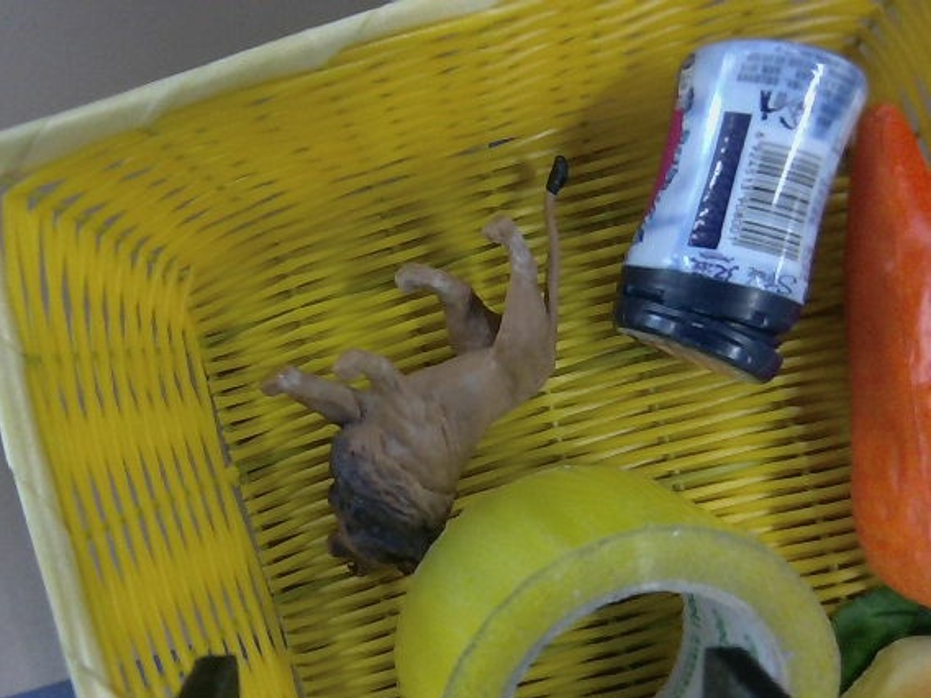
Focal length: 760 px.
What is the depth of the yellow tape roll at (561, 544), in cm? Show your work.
True span ≈ 11.3 cm
Edges: (399, 626), (830, 626)
Span in pixels = 830 - 399 = 431 px
Depth = focal length × true span / span in pixels = 760 × 11.3 / 431 = 19.9 cm
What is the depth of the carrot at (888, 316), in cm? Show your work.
True span ≈ 13.9 cm
Edges: (888, 105), (888, 585)
Span in pixels = 585 - 105 = 480 px
Depth = focal length × true span / span in pixels = 760 × 13.9 / 480 = 22.0 cm
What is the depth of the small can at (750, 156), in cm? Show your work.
True span ≈ 8.2 cm
Edges: (690, 357), (785, 42)
Span in pixels = √((785 - 690)² + (357 - 42)²) = 329 px
Depth = focal length × true span / span in pixels = 760 × 8.2 / 329 = 18.9 cm
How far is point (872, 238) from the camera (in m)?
0.216
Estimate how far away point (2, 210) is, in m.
0.199
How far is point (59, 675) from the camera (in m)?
0.263
